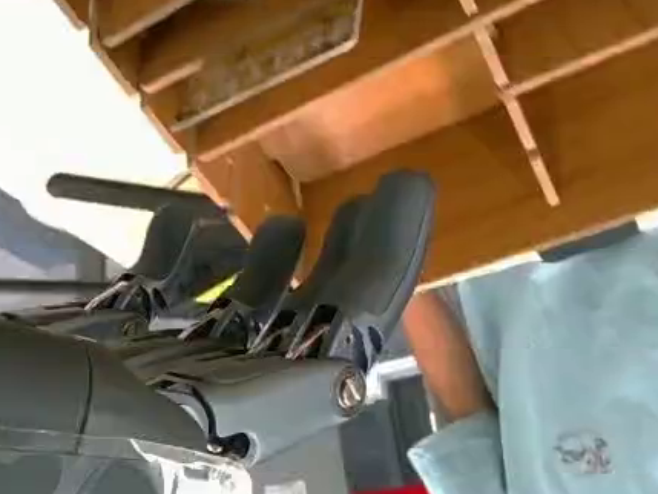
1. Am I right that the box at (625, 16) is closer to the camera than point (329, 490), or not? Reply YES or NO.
YES.
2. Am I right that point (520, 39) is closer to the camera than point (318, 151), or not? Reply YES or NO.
YES.
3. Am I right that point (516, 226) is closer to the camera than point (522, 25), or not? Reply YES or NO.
NO.
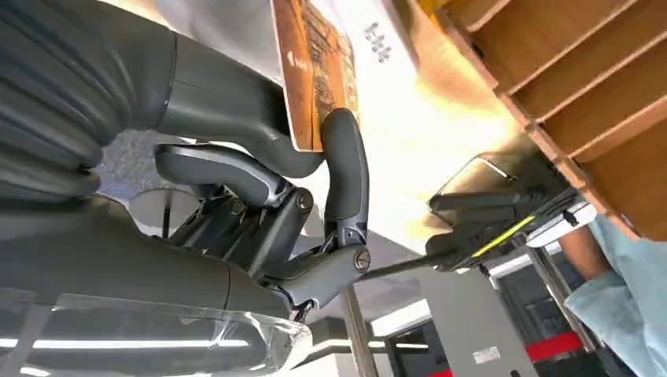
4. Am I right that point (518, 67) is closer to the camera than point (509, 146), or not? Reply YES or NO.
YES.
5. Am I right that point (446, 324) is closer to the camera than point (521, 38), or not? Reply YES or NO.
NO.
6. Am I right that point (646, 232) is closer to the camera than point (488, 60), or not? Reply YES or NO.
NO.
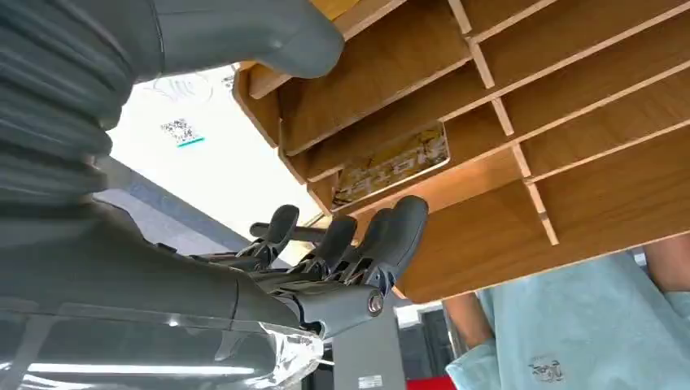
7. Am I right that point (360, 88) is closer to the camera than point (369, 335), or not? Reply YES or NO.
YES.
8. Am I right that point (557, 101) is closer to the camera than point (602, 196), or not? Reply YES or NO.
YES.
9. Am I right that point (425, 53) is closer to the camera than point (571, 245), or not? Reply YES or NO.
YES.
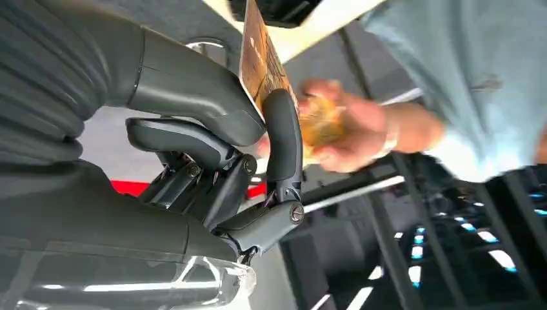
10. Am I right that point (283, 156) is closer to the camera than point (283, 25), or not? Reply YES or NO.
YES.
